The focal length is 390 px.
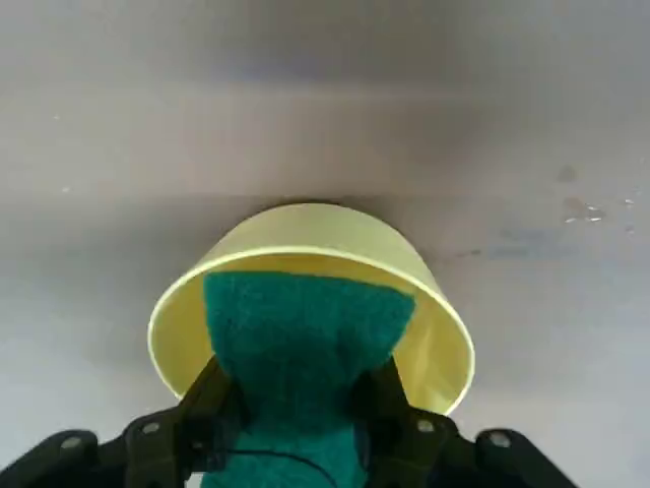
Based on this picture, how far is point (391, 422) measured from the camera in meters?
0.104

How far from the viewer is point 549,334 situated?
0.619ft

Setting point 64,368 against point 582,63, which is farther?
point 64,368

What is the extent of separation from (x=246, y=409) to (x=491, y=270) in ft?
0.368

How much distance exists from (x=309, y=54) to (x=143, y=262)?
0.116m

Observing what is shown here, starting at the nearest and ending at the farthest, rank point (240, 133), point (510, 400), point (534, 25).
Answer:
1. point (534, 25)
2. point (240, 133)
3. point (510, 400)

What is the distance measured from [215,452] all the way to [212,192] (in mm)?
90

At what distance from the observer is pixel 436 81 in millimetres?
122

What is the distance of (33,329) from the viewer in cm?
21.1

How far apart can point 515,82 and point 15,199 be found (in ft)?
0.630

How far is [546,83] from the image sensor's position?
120 mm

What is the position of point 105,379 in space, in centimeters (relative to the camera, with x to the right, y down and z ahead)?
(-13.5, 8.0, 23.7)

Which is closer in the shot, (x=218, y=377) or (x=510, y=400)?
(x=218, y=377)

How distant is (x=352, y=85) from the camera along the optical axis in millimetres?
124

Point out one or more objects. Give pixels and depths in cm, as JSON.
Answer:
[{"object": "sponge", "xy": [305, 325], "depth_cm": 11.5}, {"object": "yellow bowl", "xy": [436, 351], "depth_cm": 14.9}]

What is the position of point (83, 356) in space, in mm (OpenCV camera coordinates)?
(-140, 62, 223)

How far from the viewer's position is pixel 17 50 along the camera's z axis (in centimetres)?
12.3

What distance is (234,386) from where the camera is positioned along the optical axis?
0.119m
